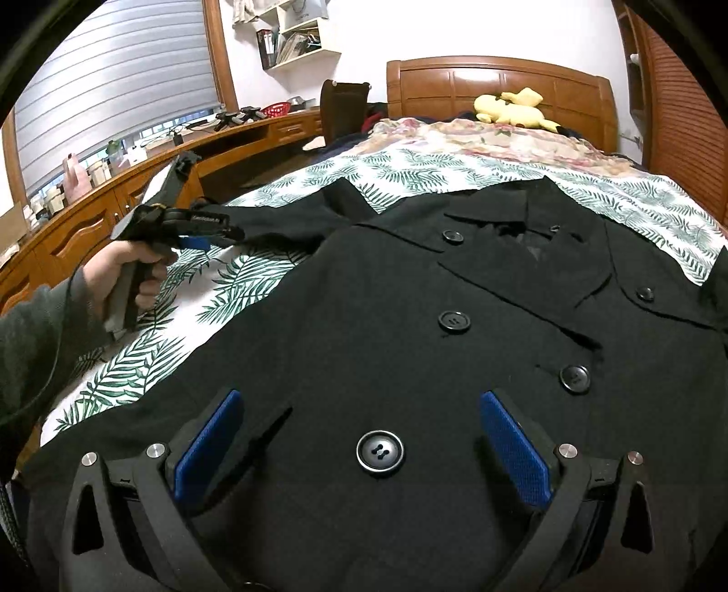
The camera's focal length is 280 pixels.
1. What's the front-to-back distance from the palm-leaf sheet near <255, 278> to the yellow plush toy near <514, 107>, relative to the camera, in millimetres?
by 708 mm
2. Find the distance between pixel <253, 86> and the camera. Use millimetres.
Pixel <253, 86> sits about 1421 mm away.
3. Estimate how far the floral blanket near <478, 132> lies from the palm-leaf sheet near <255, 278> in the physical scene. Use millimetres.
About 1270 mm apart.
